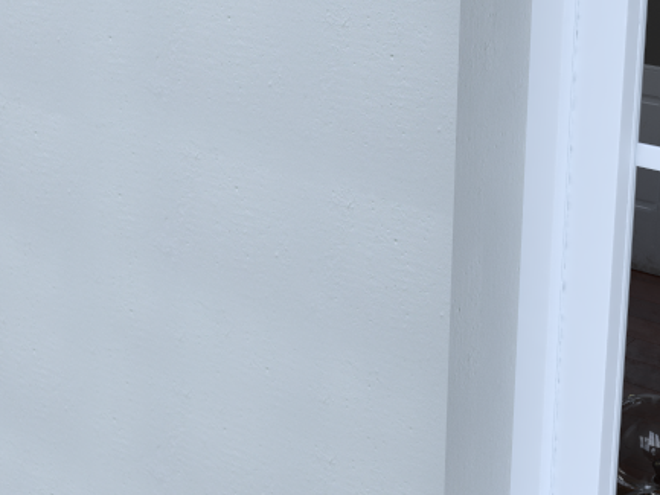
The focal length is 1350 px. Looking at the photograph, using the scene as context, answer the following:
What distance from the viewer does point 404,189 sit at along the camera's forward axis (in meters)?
1.59

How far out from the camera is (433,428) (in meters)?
1.67

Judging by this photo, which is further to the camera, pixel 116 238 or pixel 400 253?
pixel 116 238

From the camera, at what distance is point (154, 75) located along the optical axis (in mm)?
1799

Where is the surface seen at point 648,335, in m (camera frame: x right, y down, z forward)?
(0.99, 0.27, 4.24)

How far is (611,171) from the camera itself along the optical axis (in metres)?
1.28

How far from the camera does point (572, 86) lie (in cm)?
127

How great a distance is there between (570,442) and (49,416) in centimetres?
101

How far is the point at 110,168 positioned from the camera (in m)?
1.91

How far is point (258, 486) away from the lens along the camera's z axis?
6.21ft

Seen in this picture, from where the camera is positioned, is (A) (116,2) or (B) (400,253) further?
(A) (116,2)

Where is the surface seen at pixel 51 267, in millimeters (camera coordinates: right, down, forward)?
(-415, 27, 2048)

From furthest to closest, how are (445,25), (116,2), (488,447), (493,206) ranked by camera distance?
(116,2) → (445,25) → (488,447) → (493,206)

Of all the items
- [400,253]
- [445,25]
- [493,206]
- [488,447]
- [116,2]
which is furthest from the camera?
[116,2]

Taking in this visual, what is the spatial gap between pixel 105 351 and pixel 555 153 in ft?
3.08

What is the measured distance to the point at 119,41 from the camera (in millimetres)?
1824

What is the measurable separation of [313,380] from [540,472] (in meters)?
0.43

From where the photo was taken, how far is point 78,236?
1988mm

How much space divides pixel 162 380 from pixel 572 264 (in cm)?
80

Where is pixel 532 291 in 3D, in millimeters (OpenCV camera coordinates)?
(201, 43, 1354)

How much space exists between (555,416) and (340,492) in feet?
1.56

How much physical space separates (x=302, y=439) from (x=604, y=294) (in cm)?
61

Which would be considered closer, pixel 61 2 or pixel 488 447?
pixel 488 447
